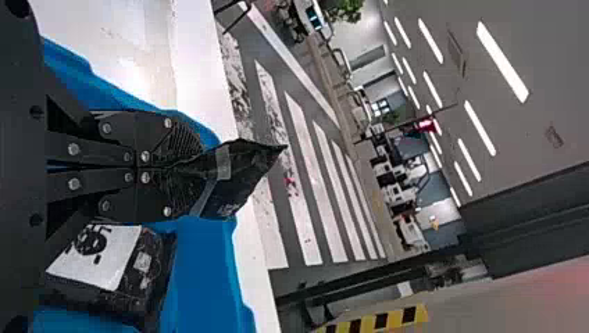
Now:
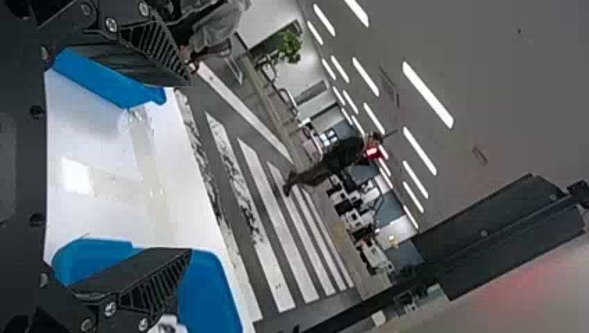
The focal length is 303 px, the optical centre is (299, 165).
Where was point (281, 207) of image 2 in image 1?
[321, 167]
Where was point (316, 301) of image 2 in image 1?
[344, 263]
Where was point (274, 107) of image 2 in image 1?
[326, 68]
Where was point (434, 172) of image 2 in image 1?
[492, 152]
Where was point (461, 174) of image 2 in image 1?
[525, 157]
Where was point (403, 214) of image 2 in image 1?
[449, 196]
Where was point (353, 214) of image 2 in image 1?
[395, 188]
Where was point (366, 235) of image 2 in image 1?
[405, 211]
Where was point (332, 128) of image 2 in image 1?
[385, 98]
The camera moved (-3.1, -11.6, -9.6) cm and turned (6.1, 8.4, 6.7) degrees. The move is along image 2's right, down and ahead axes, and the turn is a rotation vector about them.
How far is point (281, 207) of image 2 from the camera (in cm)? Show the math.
Match in image 1: (321, 167)
Lens distortion: small
Without the rotation = (321, 167) rotated by (-6.1, -8.4, -6.7) degrees = (279, 199)
Parallax in y = 199 − 207 = -8 px, too small to triangulate
Estimated depth ≈ 427.6 cm
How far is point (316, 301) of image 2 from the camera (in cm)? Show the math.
Match in image 1: (344, 263)
Lens distortion: small
Without the rotation = (344, 263) rotated by (-6.1, -8.4, -6.7) degrees = (314, 295)
Parallax in y = 295 − 301 = -6 px, too small to triangulate
Estimated depth ≈ 347.3 cm
